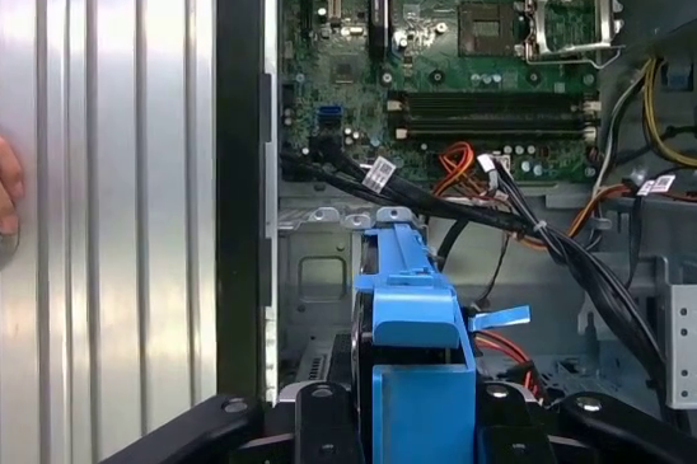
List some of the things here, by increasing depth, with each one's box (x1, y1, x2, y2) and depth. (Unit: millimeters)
- black cable bundle: [497, 165, 688, 431], 285 mm
- black cable bundle: [281, 145, 528, 234], 329 mm

